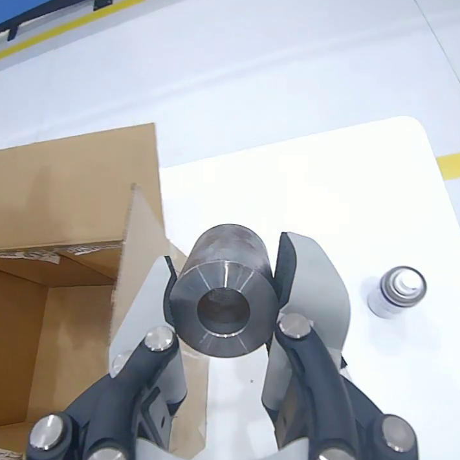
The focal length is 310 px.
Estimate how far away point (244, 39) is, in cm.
151.8
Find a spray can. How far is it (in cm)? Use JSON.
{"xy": [402, 286], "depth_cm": 31.5}
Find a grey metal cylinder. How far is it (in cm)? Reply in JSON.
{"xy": [224, 300], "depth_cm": 9.9}
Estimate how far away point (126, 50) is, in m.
1.70
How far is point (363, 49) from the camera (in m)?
1.32
